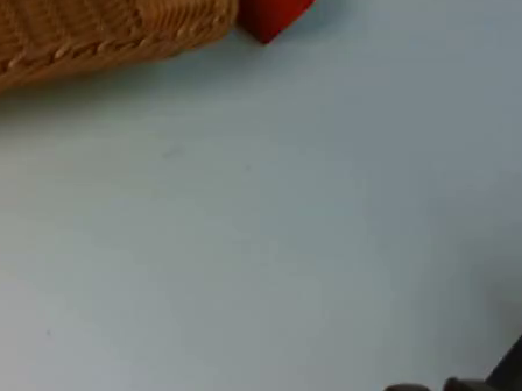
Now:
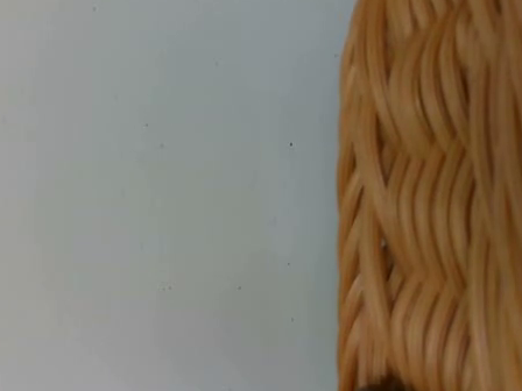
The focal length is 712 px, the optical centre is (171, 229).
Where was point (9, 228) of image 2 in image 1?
out of view
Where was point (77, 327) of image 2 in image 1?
out of view
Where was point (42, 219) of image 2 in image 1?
out of view
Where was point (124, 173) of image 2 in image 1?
out of view
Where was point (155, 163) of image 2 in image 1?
out of view
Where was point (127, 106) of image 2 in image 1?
out of view
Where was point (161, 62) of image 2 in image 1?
out of view
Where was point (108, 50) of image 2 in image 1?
out of view
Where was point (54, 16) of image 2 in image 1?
out of view
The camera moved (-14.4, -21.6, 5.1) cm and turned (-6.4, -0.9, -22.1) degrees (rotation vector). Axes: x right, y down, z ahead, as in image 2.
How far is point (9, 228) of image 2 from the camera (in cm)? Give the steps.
Same point in image 1: out of view, so can't triangulate
Depth by eye ≈ 24.8 cm
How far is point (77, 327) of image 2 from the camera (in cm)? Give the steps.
Same point in image 1: out of view, so can't triangulate
Depth by eye ≈ 25.8 cm
